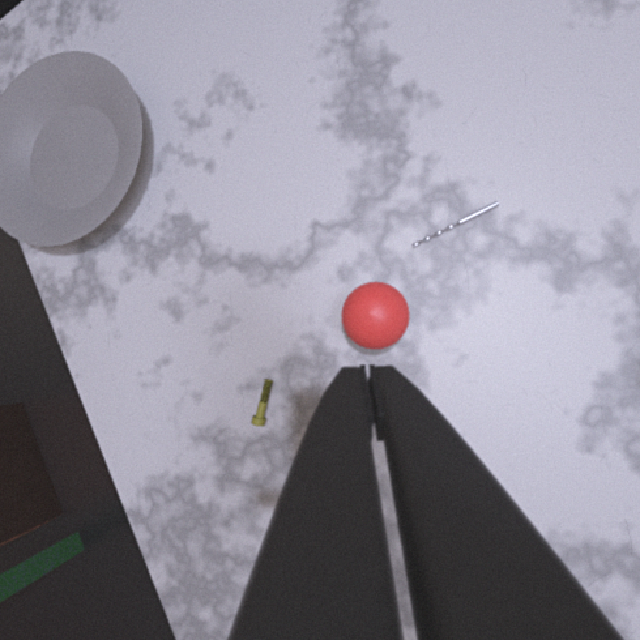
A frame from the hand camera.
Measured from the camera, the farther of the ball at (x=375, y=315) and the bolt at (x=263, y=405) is the bolt.
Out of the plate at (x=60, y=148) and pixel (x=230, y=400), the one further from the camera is the plate at (x=60, y=148).
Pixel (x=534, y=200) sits 21.5 centimeters from the camera.
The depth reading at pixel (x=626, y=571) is 19.1 centimeters.
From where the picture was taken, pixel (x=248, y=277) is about 25.8 centimeters away.
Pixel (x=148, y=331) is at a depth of 27.5 centimeters.
